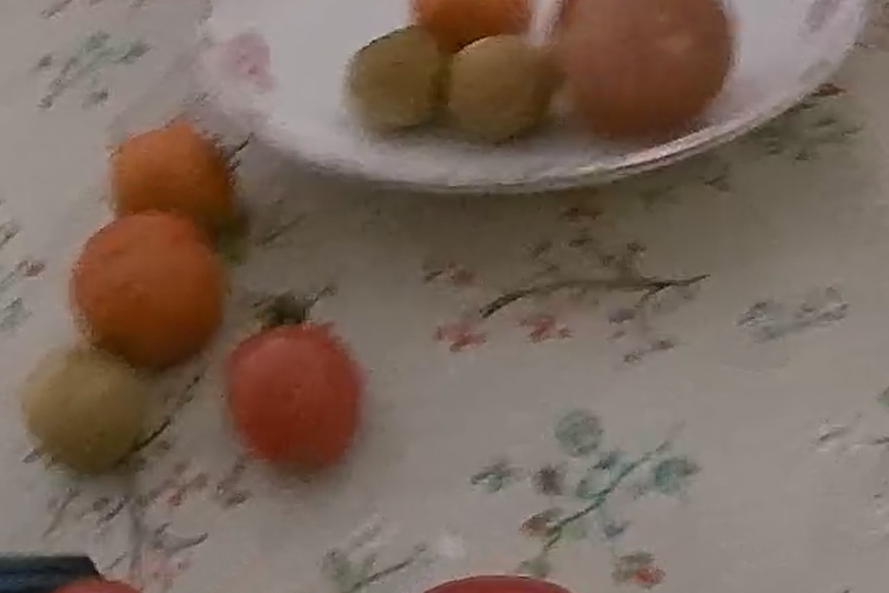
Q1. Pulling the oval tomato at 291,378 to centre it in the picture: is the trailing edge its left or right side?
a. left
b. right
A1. a. left

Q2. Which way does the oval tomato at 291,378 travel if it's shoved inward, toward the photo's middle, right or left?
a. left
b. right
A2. b. right

